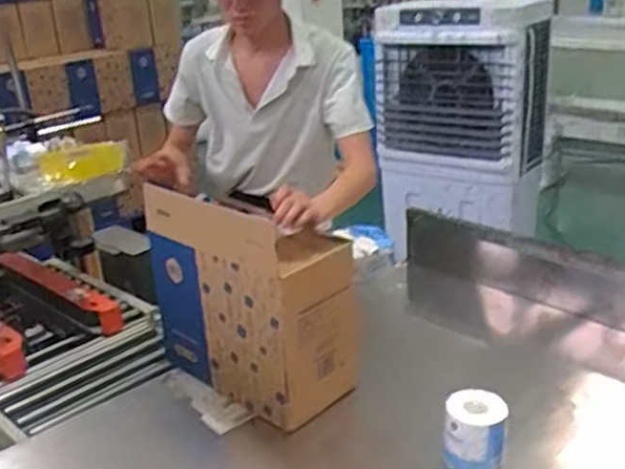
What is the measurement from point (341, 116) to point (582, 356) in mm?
1037

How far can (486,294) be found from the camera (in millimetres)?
2098

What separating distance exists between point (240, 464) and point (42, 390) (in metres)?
0.824

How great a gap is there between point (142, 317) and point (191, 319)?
0.843 m

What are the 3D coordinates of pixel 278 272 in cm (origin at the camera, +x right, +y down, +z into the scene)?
(-6.0, 6.7, 123.7)

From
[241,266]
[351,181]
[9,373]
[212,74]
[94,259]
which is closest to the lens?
[241,266]

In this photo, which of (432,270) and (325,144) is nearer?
(325,144)

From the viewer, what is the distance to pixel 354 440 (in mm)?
1360

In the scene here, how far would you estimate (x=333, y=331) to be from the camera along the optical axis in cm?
138.3

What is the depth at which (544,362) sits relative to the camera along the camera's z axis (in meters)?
2.078

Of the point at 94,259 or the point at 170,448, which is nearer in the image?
the point at 170,448

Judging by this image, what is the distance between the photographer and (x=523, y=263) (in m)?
2.061

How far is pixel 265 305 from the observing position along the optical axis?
1284 millimetres

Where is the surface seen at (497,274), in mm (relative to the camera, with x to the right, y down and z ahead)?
(535, 116, 2079)

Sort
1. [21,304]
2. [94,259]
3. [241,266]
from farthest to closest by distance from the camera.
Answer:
[94,259] → [21,304] → [241,266]

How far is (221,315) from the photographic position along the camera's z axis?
136.2 centimetres

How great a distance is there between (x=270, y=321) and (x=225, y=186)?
0.539 m

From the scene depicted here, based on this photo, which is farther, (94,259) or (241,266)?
(94,259)

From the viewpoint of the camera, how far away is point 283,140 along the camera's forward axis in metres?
1.670

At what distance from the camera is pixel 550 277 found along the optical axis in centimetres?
206.4

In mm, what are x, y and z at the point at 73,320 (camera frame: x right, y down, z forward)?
(-742, 267, 2176)

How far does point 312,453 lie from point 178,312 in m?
0.399

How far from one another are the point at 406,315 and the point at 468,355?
222 millimetres
